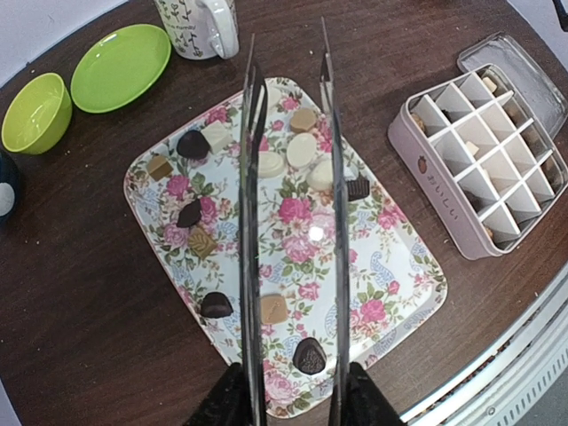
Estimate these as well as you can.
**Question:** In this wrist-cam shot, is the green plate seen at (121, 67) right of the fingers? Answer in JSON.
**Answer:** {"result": false}

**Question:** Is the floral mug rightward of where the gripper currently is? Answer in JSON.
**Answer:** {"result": false}

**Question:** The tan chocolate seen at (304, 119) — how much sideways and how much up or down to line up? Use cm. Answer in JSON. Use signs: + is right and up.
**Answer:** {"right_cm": 1.0, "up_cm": 6.1}

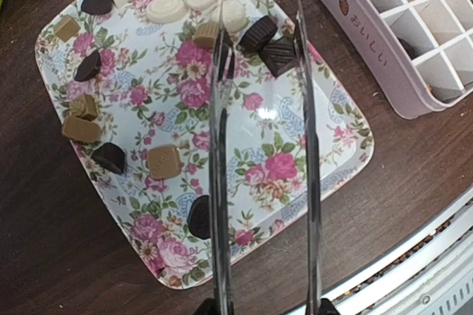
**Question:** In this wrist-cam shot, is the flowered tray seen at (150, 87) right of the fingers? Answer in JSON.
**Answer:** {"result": false}

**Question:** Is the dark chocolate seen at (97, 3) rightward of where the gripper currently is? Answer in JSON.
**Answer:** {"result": false}

